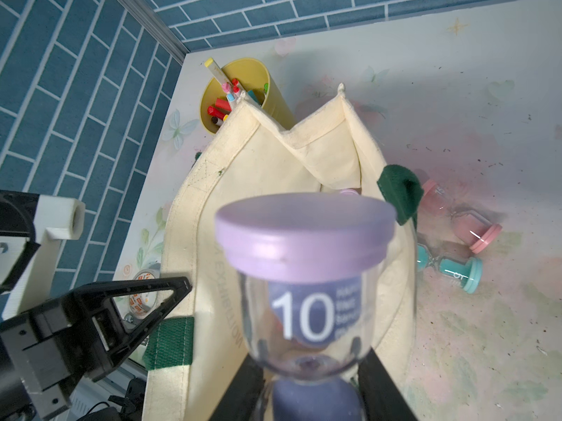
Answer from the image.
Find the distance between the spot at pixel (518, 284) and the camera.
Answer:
270 millimeters.
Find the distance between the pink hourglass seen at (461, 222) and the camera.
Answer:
297 millimeters.
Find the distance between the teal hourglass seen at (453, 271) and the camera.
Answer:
283 millimeters.
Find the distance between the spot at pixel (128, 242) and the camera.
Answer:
608 millimeters.
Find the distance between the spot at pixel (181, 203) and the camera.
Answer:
258 millimeters.
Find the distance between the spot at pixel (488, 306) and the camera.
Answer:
277 millimeters.
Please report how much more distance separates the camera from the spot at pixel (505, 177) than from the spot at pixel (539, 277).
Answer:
40 millimeters.
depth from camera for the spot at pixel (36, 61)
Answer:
488 millimeters.
